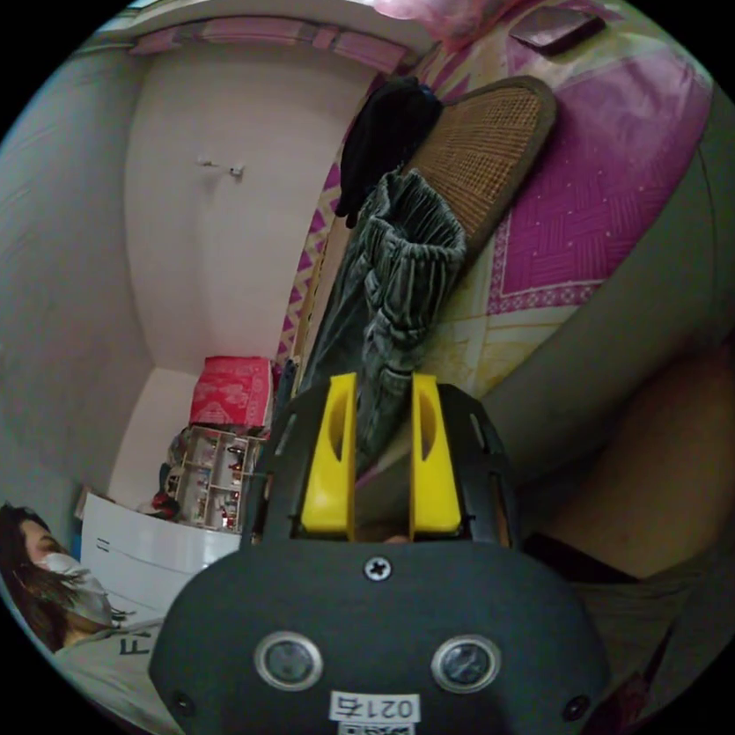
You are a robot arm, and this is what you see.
point (x=171, y=435) observed depth	2.6m
Euclidean point (x=171, y=435)–point (x=267, y=354)	1.7m
point (x=317, y=238) distance to camera	1.9m
depth of point (x=200, y=367)	3.0m
viewer distance to point (x=268, y=334)	2.7m
point (x=267, y=354) camera depth	2.9m
